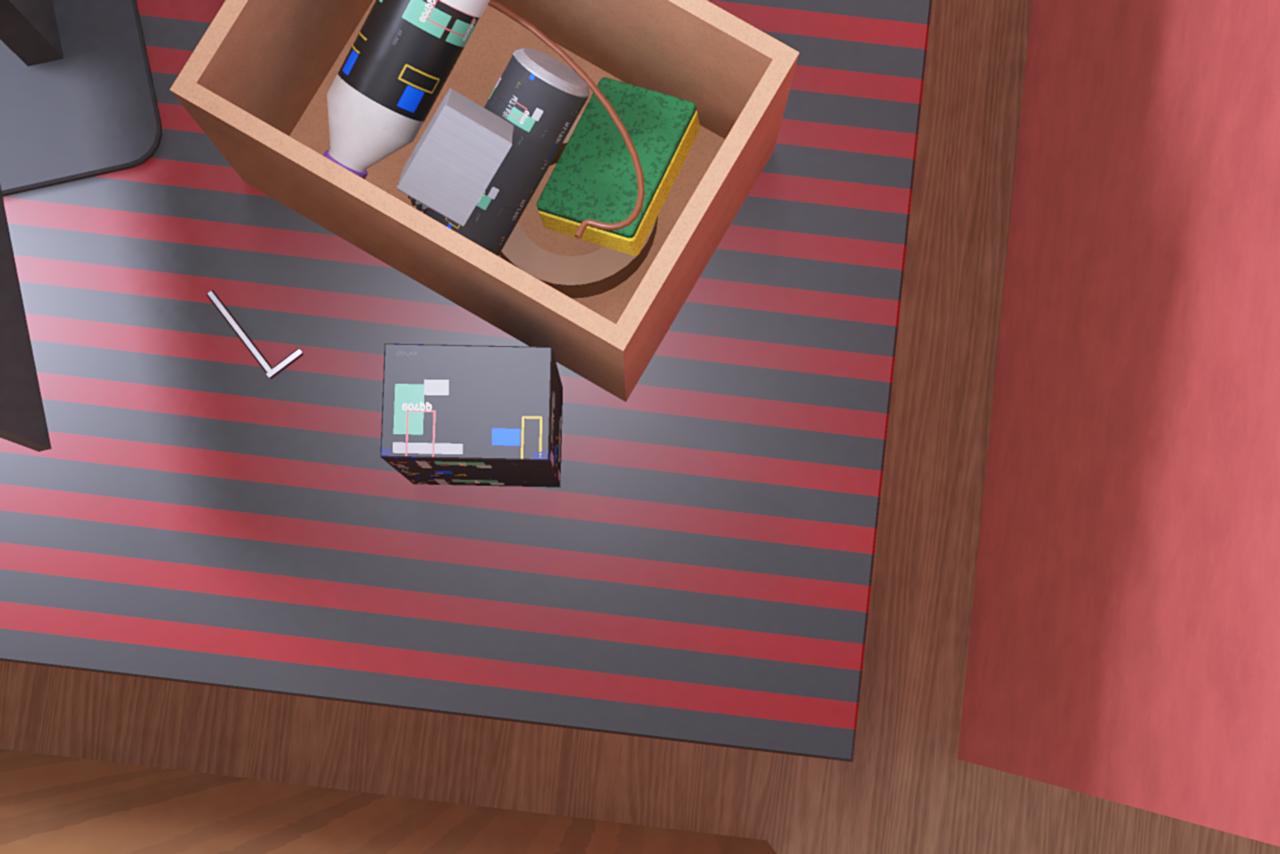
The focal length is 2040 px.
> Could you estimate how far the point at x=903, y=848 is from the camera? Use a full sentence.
From the lens, the point at x=903, y=848 is about 7.2 ft away.
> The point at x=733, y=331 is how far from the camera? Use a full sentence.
The point at x=733, y=331 sits 4.5 ft from the camera.
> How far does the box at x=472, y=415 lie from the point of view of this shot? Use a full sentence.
The box at x=472, y=415 sits 3.9 ft from the camera.
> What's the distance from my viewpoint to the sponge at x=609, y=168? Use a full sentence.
The distance between the lens and the sponge at x=609, y=168 is 4.2 ft.
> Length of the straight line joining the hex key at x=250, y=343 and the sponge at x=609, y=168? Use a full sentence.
The actual distance between the hex key at x=250, y=343 and the sponge at x=609, y=168 is close to 0.9 ft.
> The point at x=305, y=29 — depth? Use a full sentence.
In this image, the depth of the point at x=305, y=29 is roughly 4.3 ft.
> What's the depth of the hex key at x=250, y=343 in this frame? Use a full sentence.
Judging by eye, the hex key at x=250, y=343 is 4.5 ft from the camera.
